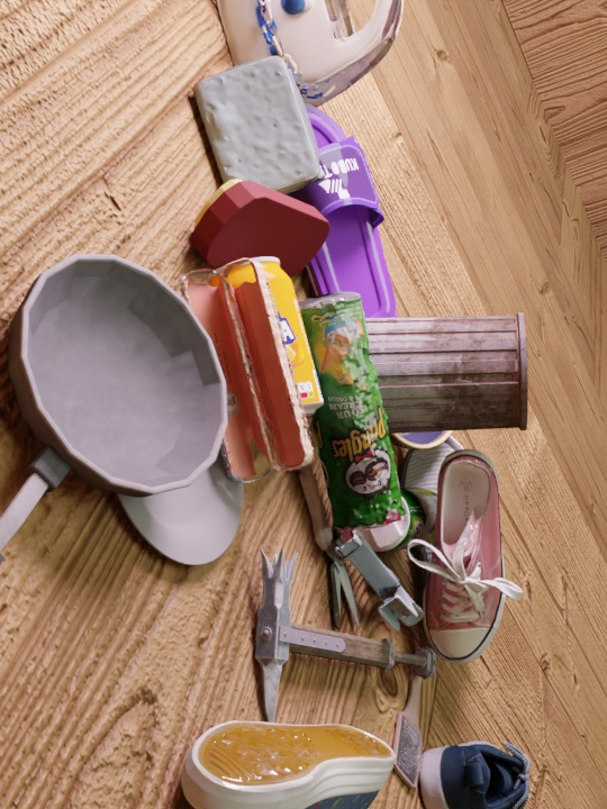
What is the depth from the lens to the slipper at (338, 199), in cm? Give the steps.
Opposite edges: (326, 114), (367, 316)
Physical size across the view ≈ 22.0 cm
Size in pixels = √((367 − 326)² + (316 − 114)²) = 206 px
Focal length ≈ 1030 px
Depth = focal length × physical size ÷ size in pixels = 1030 × 22.0 ÷ 206 = 110.0 cm
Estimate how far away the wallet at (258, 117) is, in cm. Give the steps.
Opposite edges: (244, 63), (287, 193)
Physical size across the view ≈ 13.5 cm
Size in pixels = √((287 − 244)² + (193 − 63)²) = 137 px
Depth = focal length × physical size ÷ size in pixels = 1030 × 13.5 ÷ 137 = 101.5 cm
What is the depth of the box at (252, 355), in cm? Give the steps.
Opposite edges: (232, 261), (286, 471)
Physical size across the view ≈ 18.2 cm
Size in pixels = √((286 − 232)² + (471 − 261)²) = 217 px
Depth = focal length × physical size ÷ size in pixels = 1030 × 18.2 ÷ 217 = 86.4 cm
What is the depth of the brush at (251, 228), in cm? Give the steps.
Opposite edges: (193, 228), (330, 228)
Physical size across the view ≈ 13.0 cm
Size in pixels = 330 − 193 = 137 px
Depth = focal length × physical size ÷ size in pixels = 1030 × 13.0 ÷ 137 = 97.7 cm
